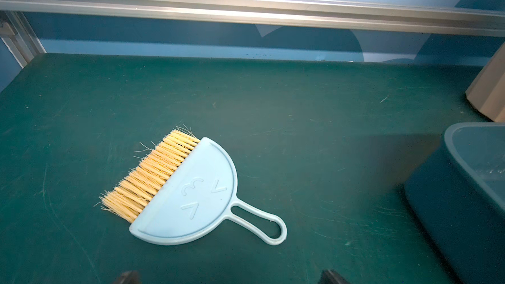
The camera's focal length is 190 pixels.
In the picture from the camera on the wrist, what's the up/down difference between the blue-grey storage box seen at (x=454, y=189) and the gripper's direction line? [m] Number only. Use signs: + is down. -0.006
Along the approach direction, how far must the gripper still advance to reach the blue-grey storage box? [m] Number only. 0.059
Which way to the blue-grey storage box from the tool tip, left or right? right
